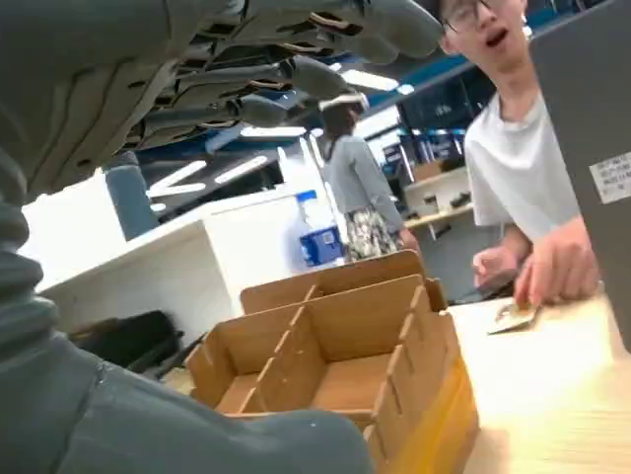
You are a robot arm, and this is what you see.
the point at x=326, y=403 distance to camera: 30.1 cm.
the point at x=269, y=384 camera range: 28.6 cm.
range to the point at x=369, y=401: 27.7 cm.
distance from camera to the point at x=429, y=354: 25.1 cm.
distance from camera to the point at x=441, y=383: 25.7 cm.
the point at x=411, y=314 z distance from camera: 24.6 cm.
the point at x=447, y=351 depth: 27.4 cm.
